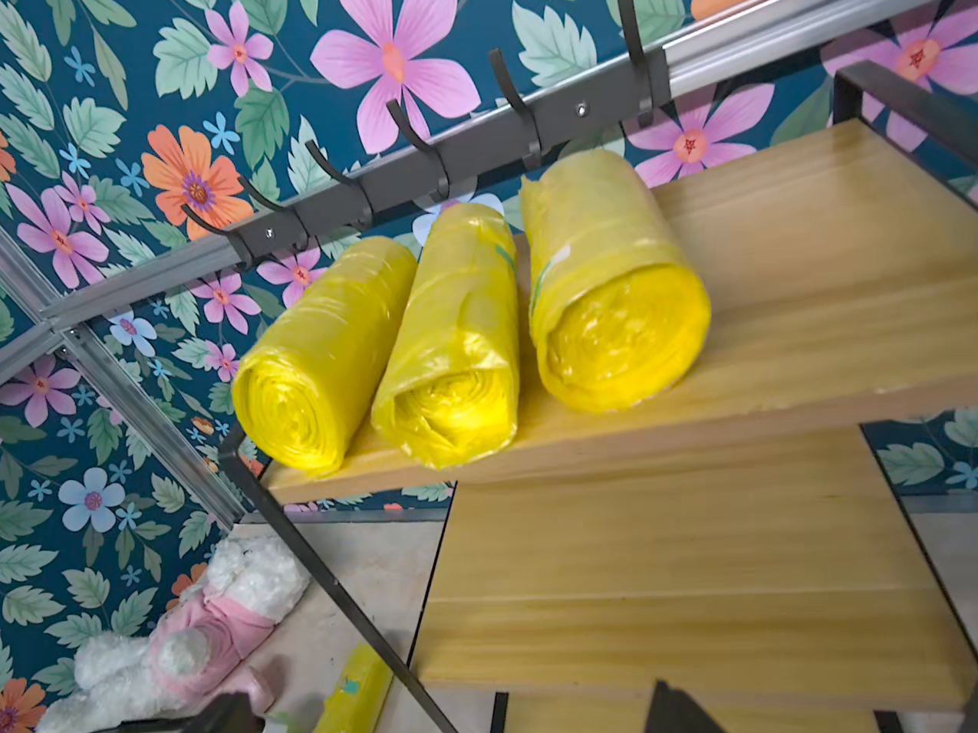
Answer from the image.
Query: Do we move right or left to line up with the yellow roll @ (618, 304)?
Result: Right.
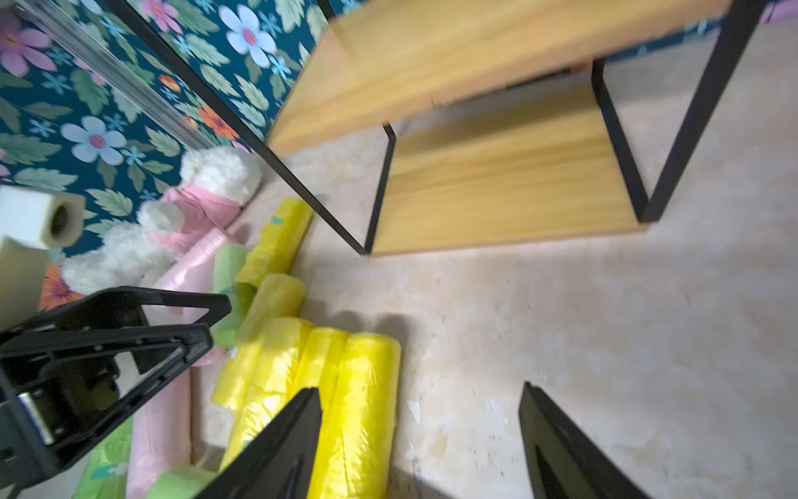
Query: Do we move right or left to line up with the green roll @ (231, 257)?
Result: Left.
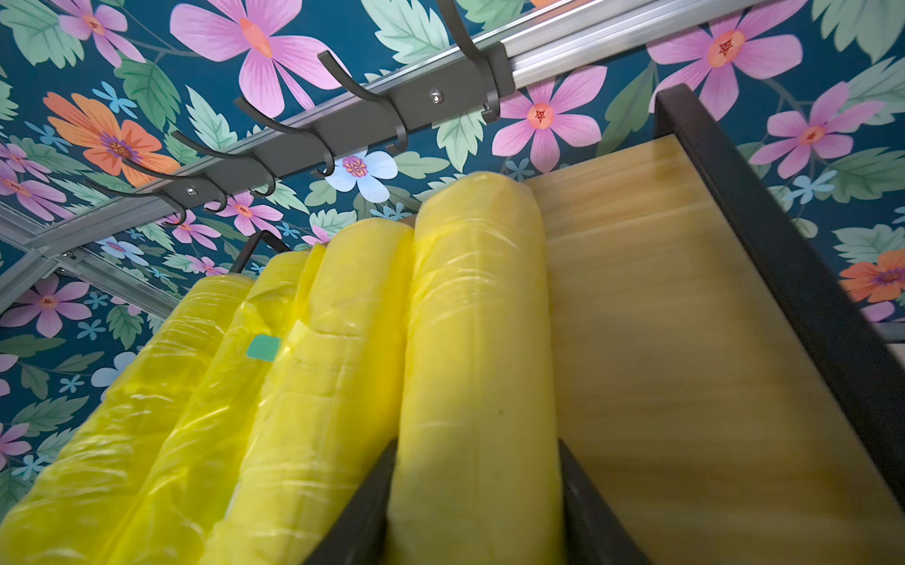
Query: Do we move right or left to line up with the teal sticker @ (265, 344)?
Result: Left.
